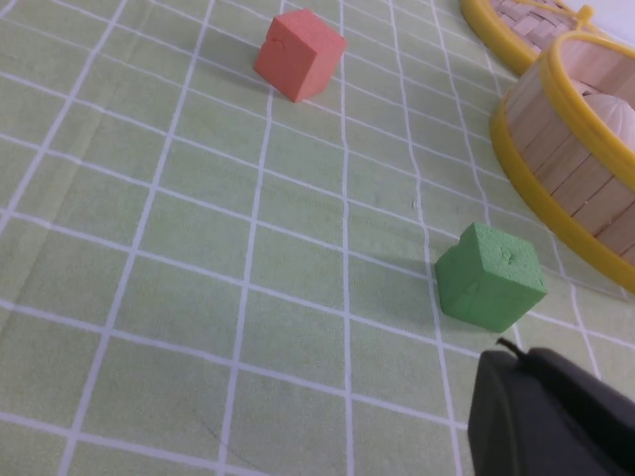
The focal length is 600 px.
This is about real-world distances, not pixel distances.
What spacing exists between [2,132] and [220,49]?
0.507 feet

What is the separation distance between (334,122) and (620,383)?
20.9 cm

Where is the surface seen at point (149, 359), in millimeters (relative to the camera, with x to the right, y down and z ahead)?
(-59, 43, 206)

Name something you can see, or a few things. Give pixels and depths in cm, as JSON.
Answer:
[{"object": "basket", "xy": [578, 178], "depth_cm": 37.3}, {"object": "green cube", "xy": [489, 277], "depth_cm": 27.4}]

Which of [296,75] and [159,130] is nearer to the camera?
[159,130]

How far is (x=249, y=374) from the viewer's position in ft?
0.723

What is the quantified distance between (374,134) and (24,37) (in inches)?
7.94

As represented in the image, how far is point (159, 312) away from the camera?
22.0 centimetres

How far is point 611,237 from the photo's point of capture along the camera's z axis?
372 millimetres

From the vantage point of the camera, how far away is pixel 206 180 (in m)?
0.279

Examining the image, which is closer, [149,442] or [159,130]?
[149,442]

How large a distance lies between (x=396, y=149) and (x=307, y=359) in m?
0.180

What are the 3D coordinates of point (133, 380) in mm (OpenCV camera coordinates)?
(-62, 48, 199)

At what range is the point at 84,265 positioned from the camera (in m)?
0.219

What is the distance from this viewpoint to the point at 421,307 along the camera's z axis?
287mm

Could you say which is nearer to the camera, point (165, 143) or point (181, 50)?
point (165, 143)

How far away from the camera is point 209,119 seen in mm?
310

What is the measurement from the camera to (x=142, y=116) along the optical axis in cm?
28.9
